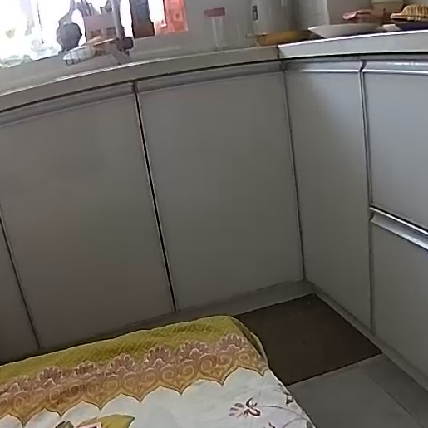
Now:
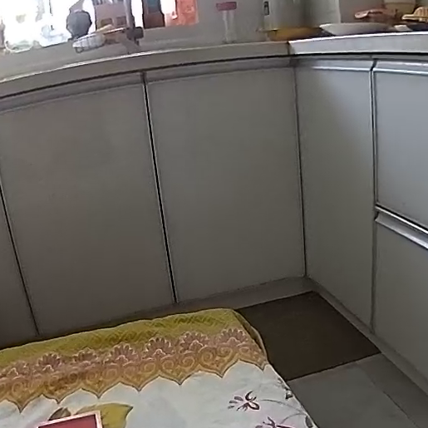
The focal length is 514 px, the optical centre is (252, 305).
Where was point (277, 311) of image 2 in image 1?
[276, 315]
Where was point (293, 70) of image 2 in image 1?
[283, 74]
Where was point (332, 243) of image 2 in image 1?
[328, 246]
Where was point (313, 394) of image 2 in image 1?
[314, 397]
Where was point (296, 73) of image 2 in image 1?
[286, 77]
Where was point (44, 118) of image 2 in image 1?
[37, 132]
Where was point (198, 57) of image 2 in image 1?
[187, 66]
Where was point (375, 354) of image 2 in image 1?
[376, 354]
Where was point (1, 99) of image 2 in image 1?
out of view
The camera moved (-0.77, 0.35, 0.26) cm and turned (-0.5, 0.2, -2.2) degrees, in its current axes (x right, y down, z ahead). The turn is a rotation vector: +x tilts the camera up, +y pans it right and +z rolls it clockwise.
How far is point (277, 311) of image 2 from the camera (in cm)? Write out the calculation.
Match in image 1: (276, 315)
Lens distortion: small
Without the rotation = (276, 315) rotated by (0.5, -0.2, 2.2) degrees = (274, 311)
Disparity in x = 274 − 277 = -3 px, too small to triangulate
Estimated depth ≈ 154.8 cm
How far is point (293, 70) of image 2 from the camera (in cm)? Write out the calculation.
Match in image 1: (283, 74)
Lens distortion: too large to triangulate
Estimated depth ≈ 127.1 cm
